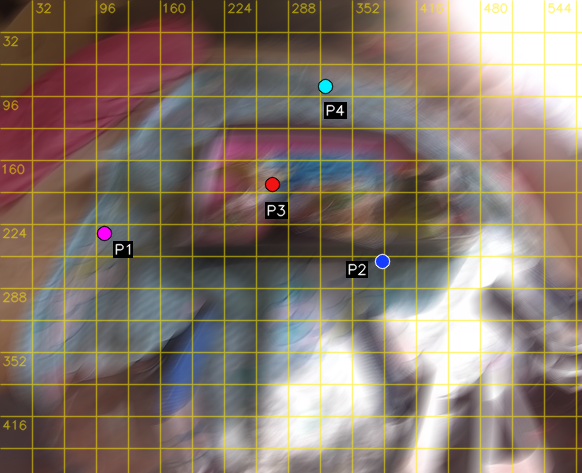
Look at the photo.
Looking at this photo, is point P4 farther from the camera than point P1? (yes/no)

Yes

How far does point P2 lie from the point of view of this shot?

21.8 cm

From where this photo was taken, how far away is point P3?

25.0 cm

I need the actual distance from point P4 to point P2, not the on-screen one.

49.4 cm

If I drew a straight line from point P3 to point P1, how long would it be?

19.7 cm

